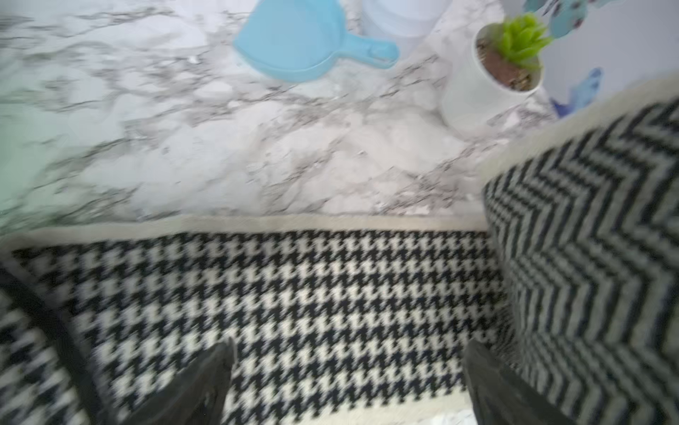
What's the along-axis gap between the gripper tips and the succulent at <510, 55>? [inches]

9.5

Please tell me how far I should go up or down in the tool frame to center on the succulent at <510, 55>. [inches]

up: 4.6

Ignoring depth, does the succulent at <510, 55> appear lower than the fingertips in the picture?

no

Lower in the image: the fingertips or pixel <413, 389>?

pixel <413, 389>

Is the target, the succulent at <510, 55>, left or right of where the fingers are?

right

